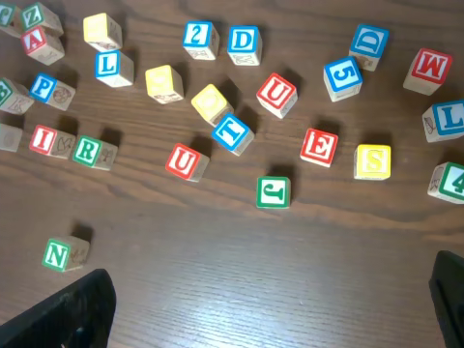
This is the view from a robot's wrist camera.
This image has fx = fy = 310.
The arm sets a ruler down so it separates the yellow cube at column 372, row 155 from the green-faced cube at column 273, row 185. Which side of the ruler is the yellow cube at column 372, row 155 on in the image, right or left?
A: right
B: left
A

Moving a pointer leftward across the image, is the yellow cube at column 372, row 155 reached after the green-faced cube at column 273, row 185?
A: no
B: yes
A

